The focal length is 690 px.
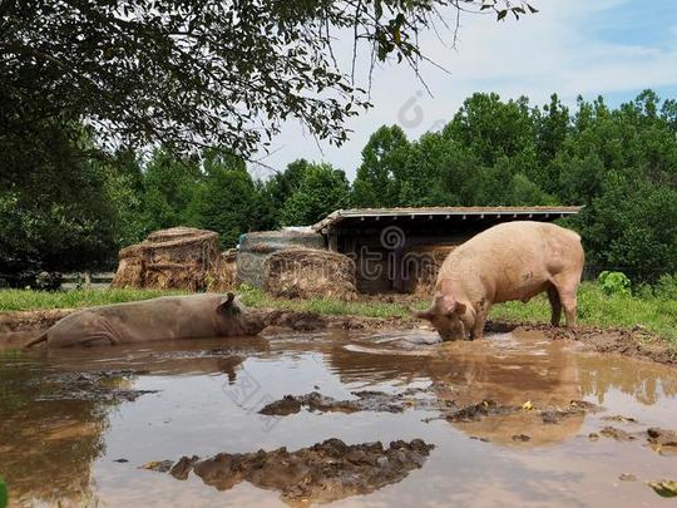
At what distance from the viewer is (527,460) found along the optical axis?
13.7 ft

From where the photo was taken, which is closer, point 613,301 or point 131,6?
point 131,6

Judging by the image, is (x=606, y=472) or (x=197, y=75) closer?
(x=606, y=472)

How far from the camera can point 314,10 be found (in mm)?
6049

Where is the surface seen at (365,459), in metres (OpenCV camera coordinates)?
(0.16, 1.21, 4.09)

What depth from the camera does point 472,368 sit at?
293 inches

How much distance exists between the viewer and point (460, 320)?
9.33 metres

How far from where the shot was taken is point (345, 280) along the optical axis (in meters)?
16.8

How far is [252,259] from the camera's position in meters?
19.4

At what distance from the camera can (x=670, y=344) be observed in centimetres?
842

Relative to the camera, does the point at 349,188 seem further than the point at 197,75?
Yes

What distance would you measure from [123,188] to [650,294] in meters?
19.2

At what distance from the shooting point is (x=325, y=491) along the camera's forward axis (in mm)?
3683

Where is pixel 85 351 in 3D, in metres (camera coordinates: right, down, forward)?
(-3.46, 1.34, 9.48)

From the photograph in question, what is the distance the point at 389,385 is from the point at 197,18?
13.6 feet

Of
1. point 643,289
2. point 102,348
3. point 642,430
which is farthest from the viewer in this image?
point 643,289

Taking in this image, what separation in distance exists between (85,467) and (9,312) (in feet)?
30.6

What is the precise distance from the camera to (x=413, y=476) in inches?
154

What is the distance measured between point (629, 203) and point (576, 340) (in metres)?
21.4

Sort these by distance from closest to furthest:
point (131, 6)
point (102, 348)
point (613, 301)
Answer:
1. point (131, 6)
2. point (102, 348)
3. point (613, 301)

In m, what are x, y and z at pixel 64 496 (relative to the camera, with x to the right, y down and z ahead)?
(-1.47, 1.30, 3.72)

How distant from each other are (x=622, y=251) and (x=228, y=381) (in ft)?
77.3

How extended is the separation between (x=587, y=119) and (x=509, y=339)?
44.1 metres
